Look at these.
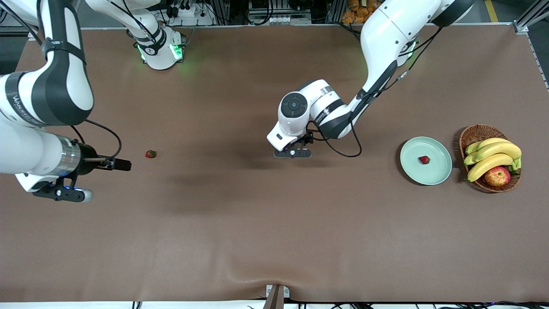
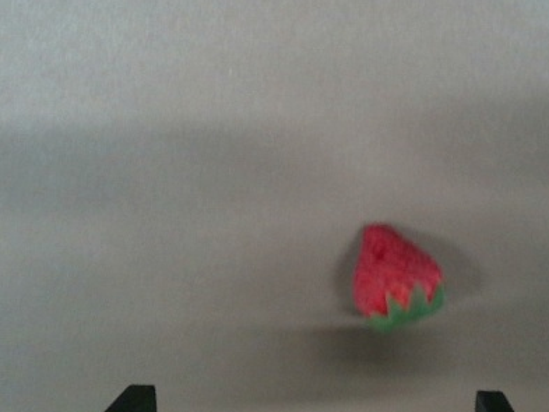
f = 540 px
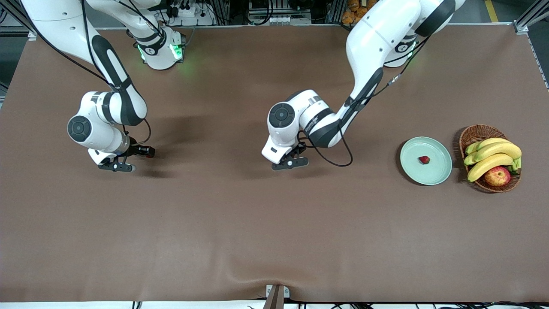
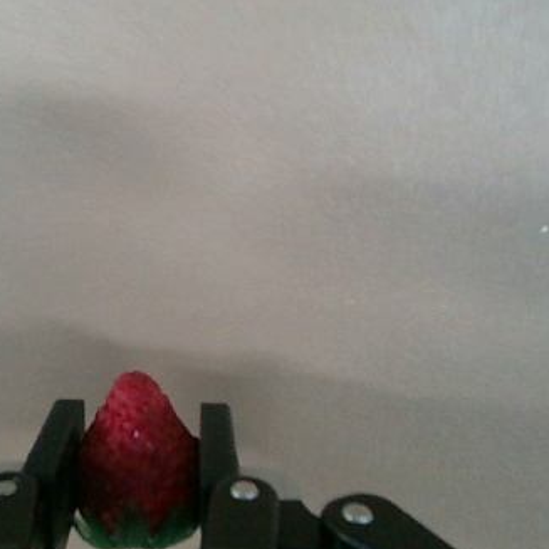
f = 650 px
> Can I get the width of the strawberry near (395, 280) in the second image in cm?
3 cm
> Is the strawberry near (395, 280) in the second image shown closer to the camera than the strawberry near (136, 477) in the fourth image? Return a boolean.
false
